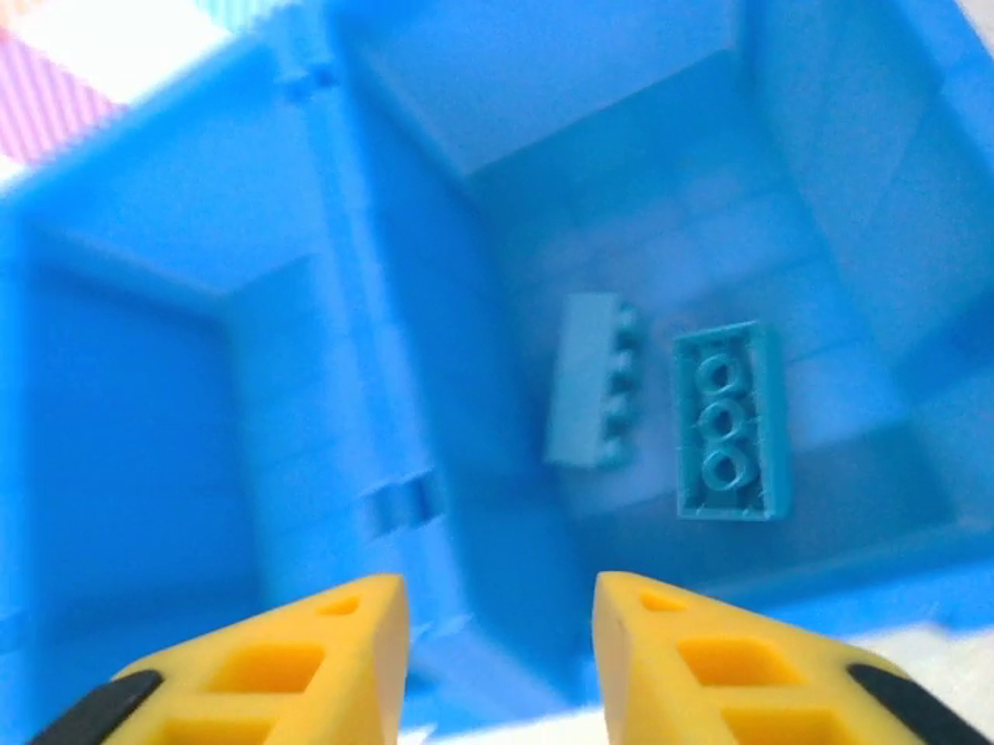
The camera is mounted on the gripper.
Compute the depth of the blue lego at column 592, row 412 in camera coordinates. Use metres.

0.218m

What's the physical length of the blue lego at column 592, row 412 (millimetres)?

64mm

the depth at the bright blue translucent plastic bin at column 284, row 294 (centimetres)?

31.8cm

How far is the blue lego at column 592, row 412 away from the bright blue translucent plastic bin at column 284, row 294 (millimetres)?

183mm

